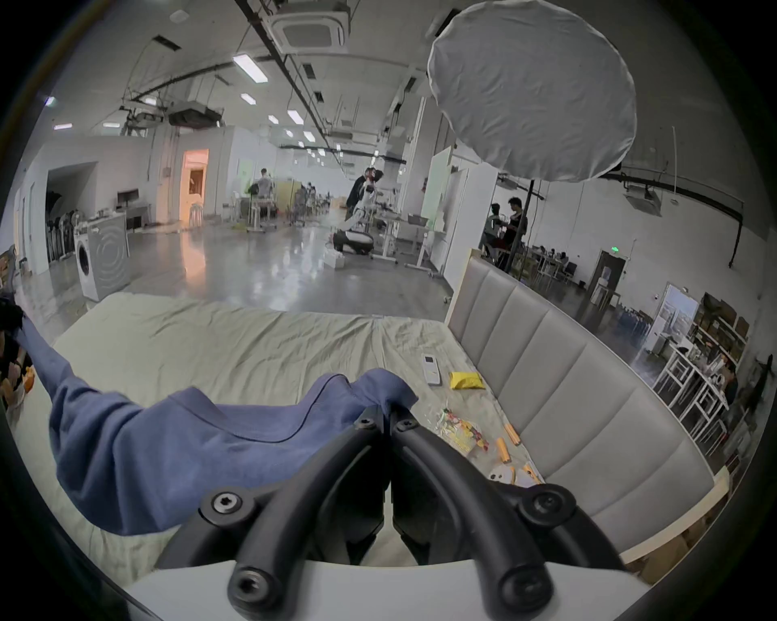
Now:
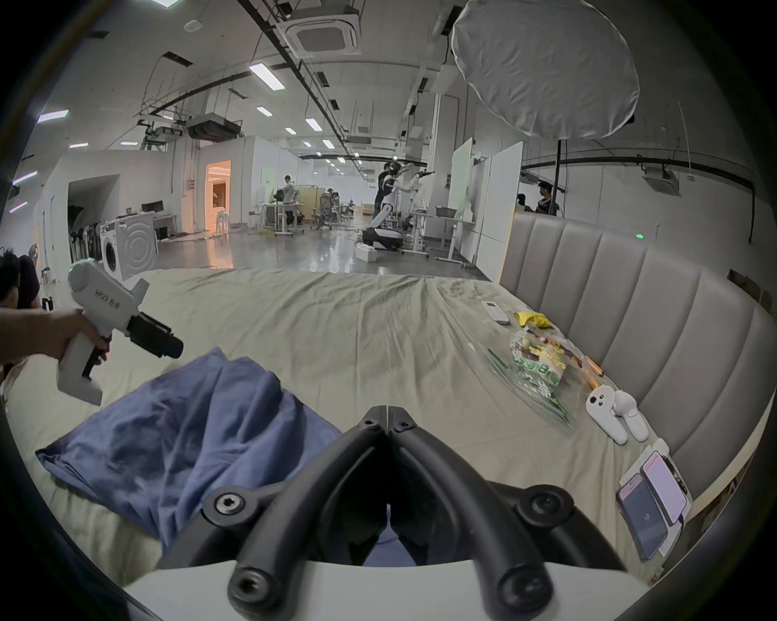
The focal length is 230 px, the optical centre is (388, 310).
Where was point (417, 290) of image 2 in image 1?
[361, 339]
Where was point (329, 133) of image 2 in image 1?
[311, 125]
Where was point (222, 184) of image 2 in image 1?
[200, 171]
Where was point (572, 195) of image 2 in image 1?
[550, 203]
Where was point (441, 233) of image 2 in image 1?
[413, 236]
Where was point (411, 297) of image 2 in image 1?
[353, 350]
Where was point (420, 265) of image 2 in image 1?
[387, 274]
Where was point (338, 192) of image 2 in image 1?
[314, 185]
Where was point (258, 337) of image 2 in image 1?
[217, 401]
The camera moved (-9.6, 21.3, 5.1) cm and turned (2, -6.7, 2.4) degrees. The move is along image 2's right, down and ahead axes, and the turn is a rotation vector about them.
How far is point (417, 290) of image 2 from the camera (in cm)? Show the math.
Match in image 1: (361, 339)
Lens distortion: small
With the camera's turn undone = (361, 339) rotated by (-2, 6.7, -2.4) degrees = (389, 348)
Disparity in y = 348 - 290 = 58 px
Pixels from centre = 348 - 310 = 38 px
Depth = (focal length · move down - pixels from centre · move ahead) / disparity = (230 · 21.3 - 38 · 5.1) / 58 = (4899 - 193.8) / 58 = 4705.2 / 58 = 81.1 cm
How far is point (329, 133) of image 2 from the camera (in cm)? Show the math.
Match in image 1: (311, 125)
Lens distortion: too large to triangulate
Estimated depth ≈ 564.7 cm
